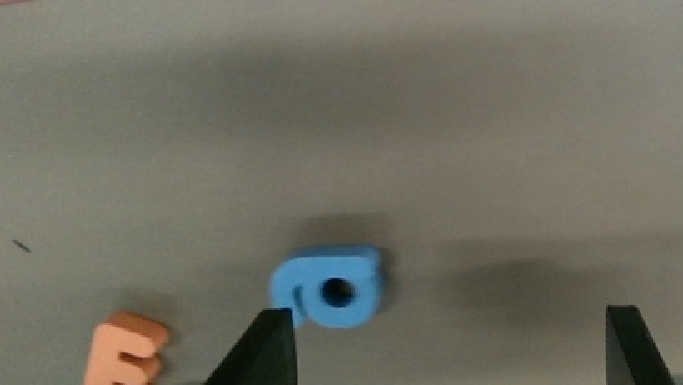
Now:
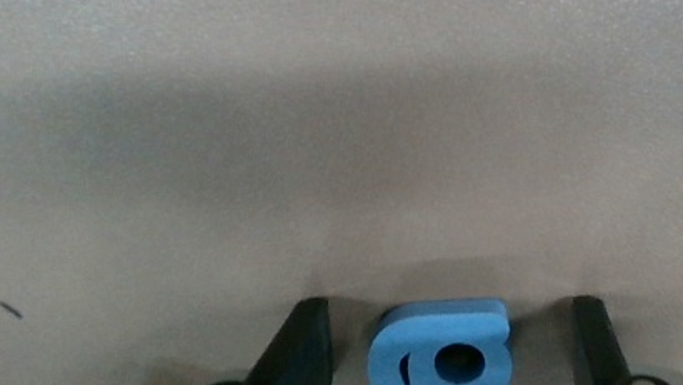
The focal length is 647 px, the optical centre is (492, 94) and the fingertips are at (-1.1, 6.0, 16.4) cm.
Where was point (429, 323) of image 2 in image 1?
[314, 262]
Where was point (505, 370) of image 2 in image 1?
[372, 298]
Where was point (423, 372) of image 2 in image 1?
[312, 298]
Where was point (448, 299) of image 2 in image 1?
[335, 245]
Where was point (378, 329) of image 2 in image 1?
[279, 265]
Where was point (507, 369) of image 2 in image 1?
[373, 297]
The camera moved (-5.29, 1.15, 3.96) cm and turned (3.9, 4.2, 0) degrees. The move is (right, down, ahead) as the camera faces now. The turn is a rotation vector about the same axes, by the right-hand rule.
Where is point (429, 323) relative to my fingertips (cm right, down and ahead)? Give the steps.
In image 1: (314, 262)
Lens distortion: small
Corrected for the turn = (314, 262) rotated by (-3.9, -4.2, 0) degrees = (258, 315)
Shift in x = 258 - 429 = -171 px
Pixels from centre = 258 - 492 = -234 px
Depth = (focal length * move right - pixels from centre * move ahead) / shift = (647 * (-5.29) - (-234) * 3.96) / (-171) = (-3422.63 - (-926.64)) / (-171) = -2495.99 / (-171) = 14.6 cm
Right of the camera = (x - centre x) * depth / focal length = (429 - 492) * 14.6 / 647 = -1.4 cm
Down from the camera = (y - centre y) * depth / focal length = (323 - 94) * 14.6 / 647 = 5.2 cm
Offset = (right, down, depth) - fingertips = (-1.4, 5.2, 14.6) - (-1.1, 6.0, 16.4) = (-0.3, -0.8, -1.8) cm
Between the fingers? yes
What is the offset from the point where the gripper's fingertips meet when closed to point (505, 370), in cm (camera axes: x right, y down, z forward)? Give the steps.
In image 1: (372, 298)
Lens distortion: small
Corrected for the turn = (372, 298) rotated by (-3.9, -4.2, 0) degrees = (319, 351)
Shift in x = 319 - 505 = -186 px
Pixels from centre = 319 - 492 = -173 px
Depth = (focal length * move right - pixels from centre * move ahead) / shift = (647 * (-5.29) - (-173) * 3.96) / (-186) = (-3422.63 - (-685.08)) / (-186) = -2737.55 / (-186) = 14.7 cm
Right of the camera = (x - centre x) * depth / focal length = (505 - 492) * 14.7 / 647 = 0.3 cm
Down from the camera = (y - centre y) * depth / focal length = (370 - 94) * 14.7 / 647 = 6.3 cm
Offset = (right, down, depth) - fingertips = (0.3, 6.3, 14.7) - (-1.1, 6.0, 16.4) = (1.4, 0.3, -1.7) cm
Between the fingers? yes
